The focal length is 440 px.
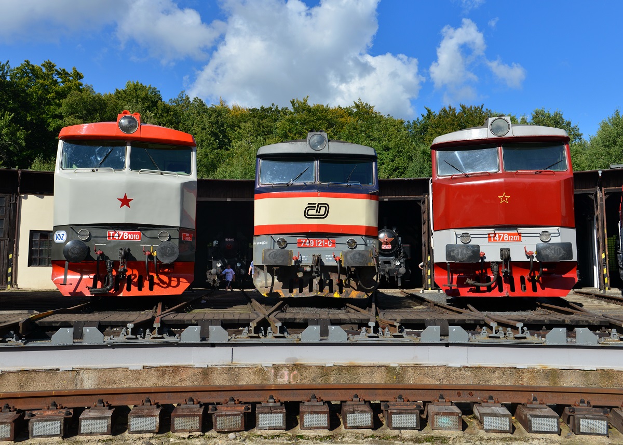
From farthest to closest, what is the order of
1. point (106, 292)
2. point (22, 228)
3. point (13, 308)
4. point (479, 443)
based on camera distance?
point (22, 228), point (13, 308), point (106, 292), point (479, 443)

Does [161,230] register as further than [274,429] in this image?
Yes

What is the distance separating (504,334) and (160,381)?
4488 millimetres

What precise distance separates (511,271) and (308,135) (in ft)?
15.3

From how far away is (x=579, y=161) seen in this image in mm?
34969

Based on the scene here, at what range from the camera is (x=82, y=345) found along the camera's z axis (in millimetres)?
5340

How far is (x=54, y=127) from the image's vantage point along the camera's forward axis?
37.6 meters

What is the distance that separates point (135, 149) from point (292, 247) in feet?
11.5

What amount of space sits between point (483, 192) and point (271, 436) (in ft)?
19.0

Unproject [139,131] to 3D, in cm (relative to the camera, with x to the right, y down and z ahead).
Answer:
(-326, -173, 840)

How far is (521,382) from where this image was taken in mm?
5555

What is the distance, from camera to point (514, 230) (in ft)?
26.6

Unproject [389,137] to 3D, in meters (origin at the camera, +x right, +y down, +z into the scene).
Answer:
(6.82, -7.49, 38.97)

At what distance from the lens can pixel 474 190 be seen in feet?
27.3

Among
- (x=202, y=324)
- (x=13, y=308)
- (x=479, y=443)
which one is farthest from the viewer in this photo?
(x=13, y=308)

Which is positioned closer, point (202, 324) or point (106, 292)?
point (202, 324)

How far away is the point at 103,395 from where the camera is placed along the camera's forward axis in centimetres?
511

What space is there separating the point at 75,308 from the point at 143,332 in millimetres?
2178

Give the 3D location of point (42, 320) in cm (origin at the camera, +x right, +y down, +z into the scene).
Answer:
(-380, 138, 626)

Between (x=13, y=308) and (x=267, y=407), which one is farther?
(x=13, y=308)

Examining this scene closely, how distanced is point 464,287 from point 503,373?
2.92 m

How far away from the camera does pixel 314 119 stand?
42594mm

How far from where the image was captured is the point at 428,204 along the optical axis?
19281 mm
